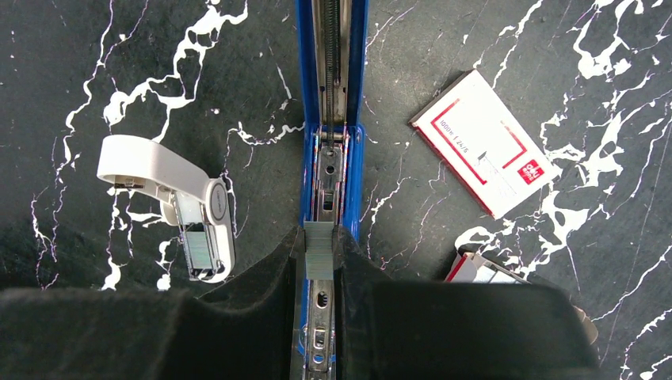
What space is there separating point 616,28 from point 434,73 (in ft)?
0.29

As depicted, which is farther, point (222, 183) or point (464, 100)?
point (222, 183)

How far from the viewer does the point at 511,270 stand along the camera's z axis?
0.20 m

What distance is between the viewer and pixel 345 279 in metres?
0.09

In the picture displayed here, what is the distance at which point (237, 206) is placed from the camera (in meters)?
0.20

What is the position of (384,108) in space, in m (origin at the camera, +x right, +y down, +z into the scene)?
(0.025, -0.045, 0.182)

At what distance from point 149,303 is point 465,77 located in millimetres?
164

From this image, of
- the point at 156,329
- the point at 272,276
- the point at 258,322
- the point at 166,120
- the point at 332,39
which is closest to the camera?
the point at 156,329

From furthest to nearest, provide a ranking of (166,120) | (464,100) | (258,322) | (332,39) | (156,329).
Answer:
(166,120) > (464,100) > (332,39) > (258,322) > (156,329)

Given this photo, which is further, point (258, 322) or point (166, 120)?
point (166, 120)

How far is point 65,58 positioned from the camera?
18.5 cm

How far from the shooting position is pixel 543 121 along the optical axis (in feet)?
0.59

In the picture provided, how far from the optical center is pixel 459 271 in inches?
7.51

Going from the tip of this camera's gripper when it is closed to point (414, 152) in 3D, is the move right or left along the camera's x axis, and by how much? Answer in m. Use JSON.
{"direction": "right", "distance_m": 0.050}

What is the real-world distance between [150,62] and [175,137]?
0.04 m

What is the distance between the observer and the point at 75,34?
0.18 metres

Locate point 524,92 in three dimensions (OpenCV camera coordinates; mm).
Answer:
(96, -52, 175)

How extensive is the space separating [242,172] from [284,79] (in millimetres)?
57

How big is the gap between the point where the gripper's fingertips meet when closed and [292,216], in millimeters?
56

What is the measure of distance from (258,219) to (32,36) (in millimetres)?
156

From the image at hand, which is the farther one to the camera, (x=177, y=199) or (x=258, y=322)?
(x=177, y=199)

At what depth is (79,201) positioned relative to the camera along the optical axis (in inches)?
8.18

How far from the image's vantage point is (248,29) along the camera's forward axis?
0.576ft

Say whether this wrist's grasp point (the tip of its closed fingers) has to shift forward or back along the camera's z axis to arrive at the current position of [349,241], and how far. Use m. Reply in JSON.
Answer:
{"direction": "back", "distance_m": 0.027}

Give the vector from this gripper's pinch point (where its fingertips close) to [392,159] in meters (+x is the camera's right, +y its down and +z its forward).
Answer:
(0.039, -0.036, 0.040)

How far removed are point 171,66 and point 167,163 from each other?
7.1 cm

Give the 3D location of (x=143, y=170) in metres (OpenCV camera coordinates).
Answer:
(-0.073, -0.009, 0.129)
